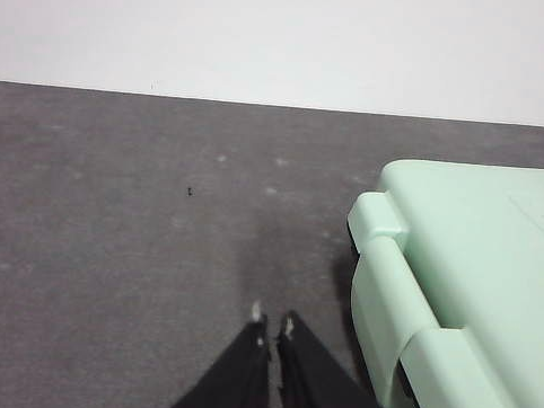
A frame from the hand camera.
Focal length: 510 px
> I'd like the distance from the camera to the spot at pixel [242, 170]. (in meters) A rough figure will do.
0.52 m.
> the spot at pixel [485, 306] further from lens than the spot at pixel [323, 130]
No.
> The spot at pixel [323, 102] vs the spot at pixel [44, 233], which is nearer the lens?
The spot at pixel [44, 233].
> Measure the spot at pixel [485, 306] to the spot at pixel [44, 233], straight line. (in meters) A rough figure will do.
0.31 m.
